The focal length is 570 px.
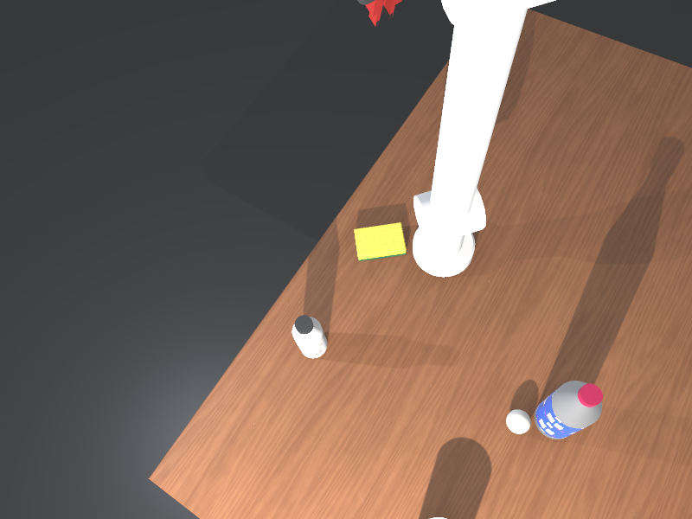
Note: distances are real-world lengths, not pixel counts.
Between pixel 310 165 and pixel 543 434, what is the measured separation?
5.192ft

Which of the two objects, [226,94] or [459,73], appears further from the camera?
[226,94]

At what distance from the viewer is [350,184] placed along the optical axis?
226.4 cm

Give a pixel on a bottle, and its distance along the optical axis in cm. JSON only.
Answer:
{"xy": [310, 336], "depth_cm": 96.7}

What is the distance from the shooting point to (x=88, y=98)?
2.568 m

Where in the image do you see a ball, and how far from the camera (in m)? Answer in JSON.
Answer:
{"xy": [518, 421], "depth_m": 0.943}

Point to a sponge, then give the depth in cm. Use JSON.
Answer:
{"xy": [380, 241], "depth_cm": 111.8}

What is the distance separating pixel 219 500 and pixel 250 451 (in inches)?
3.64

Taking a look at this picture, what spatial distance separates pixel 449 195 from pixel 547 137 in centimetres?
47.0

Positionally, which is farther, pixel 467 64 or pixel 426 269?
pixel 426 269

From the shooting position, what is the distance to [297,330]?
96.7cm

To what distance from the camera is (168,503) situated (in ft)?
5.983

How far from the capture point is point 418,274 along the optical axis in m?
1.109

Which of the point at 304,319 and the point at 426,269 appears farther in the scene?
the point at 426,269

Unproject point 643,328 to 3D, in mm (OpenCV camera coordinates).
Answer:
(534, 124, 1029)

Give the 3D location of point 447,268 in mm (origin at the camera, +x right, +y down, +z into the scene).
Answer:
(190, 17, 1071)

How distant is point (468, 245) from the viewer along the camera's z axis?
108.7cm

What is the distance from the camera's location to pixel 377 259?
113.0 cm

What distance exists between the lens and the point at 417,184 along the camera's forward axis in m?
1.193

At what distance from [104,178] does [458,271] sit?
5.936 ft
